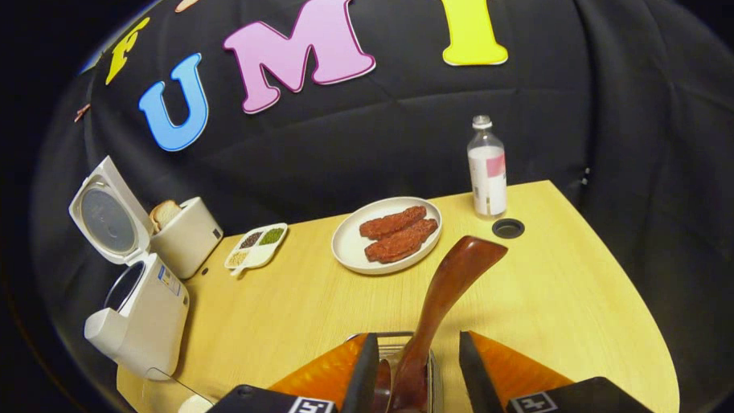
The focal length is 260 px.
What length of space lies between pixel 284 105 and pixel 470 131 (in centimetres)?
47.4

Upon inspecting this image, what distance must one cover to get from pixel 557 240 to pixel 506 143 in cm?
37.1

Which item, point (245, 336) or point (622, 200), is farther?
point (622, 200)

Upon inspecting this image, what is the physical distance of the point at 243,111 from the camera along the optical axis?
1.992 ft

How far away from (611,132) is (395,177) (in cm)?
62.1

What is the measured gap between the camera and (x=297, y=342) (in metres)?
0.305

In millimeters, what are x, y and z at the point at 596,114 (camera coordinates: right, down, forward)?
(601, -310, 447)

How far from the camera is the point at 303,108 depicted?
23.33 inches

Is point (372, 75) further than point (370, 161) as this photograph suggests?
No

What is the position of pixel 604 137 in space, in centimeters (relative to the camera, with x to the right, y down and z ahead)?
(62.1, -23.4, 44.7)

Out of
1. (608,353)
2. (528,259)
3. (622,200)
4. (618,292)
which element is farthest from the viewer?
(622,200)

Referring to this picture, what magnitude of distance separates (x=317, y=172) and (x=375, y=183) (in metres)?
0.160

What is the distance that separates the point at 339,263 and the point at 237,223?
1.745 ft

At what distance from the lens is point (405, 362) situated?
14.6 centimetres

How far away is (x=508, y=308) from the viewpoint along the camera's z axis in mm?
245

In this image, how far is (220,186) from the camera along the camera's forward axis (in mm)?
731

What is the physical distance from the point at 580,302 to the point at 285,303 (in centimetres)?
43.1

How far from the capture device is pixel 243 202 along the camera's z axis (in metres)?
0.760

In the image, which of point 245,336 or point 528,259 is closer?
point 528,259

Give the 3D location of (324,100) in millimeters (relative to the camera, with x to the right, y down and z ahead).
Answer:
(-113, -291, 578)

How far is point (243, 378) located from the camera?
0.855 ft

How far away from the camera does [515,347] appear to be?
0.196m

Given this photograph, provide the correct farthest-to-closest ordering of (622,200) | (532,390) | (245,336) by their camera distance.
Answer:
(622,200) > (245,336) > (532,390)
